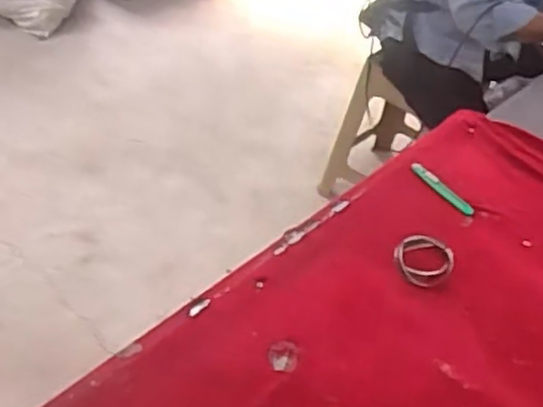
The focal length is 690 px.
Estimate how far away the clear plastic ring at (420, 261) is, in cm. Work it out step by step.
Opposite edges: (394, 261), (454, 261)
True span across the view ≈ 7.6 cm
Span in pixels = 454 - 394 = 60 px
Distance from the camera = focal length · true span / span in pixels = 690 · 7.6 / 60 = 87.4 cm
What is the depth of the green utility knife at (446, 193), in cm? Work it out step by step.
Opposite edges: (411, 164), (473, 216)
True span across the view ≈ 11.7 cm
Span in pixels = √((473 - 411)² + (216 - 164)²) = 81 px
Distance from the camera = focal length · true span / span in pixels = 690 · 11.7 / 81 = 99.7 cm
